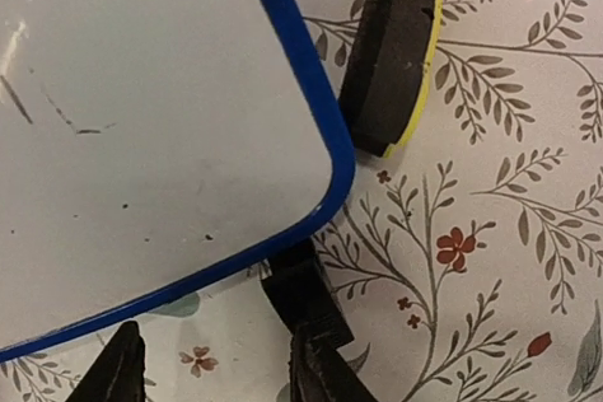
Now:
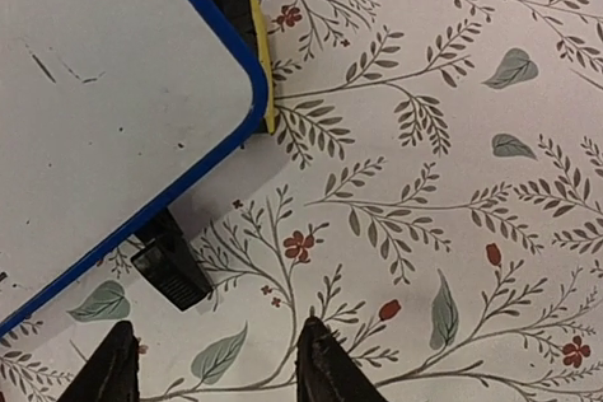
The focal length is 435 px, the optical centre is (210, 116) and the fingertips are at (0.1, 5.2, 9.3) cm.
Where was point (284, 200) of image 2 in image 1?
[445, 182]
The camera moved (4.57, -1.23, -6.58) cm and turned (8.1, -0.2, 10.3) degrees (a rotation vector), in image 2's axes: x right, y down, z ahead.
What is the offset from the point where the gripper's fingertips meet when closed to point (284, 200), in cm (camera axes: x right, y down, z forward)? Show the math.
In image 1: (445, 182)
Lens distortion: too large to triangulate
Depth by eye ≈ 18.3 cm
Right of the camera = (x − centre x) × depth ÷ focal length = (284 − 210) × 18.3 ÷ 435 = 3.1 cm
Down from the camera = (y − centre y) × depth ÷ focal length = (200 − 116) × 18.3 ÷ 435 = 3.5 cm
From the fingertips = (right, down, depth) − fingertips = (3.1, 3.5, 18.3) − (0.1, 5.2, 9.3) = (3.0, -1.7, 9.0) cm
If I closed now, would that point be between the fingertips? no
